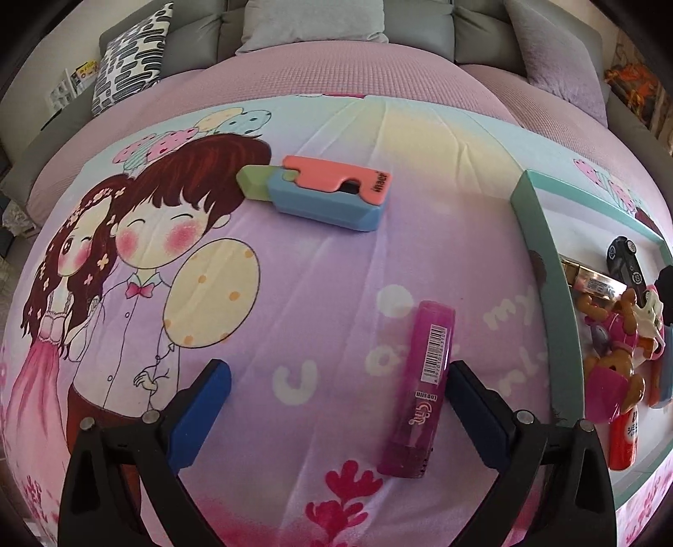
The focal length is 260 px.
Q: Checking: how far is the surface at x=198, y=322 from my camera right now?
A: 12.3 centimetres
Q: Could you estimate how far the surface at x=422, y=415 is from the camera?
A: 9.4 centimetres
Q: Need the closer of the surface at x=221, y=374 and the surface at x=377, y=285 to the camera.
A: The surface at x=221, y=374
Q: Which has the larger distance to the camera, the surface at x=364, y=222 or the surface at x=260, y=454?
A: The surface at x=364, y=222
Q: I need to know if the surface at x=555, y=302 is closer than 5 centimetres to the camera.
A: No
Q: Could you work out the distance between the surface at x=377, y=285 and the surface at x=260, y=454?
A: 9.8 centimetres
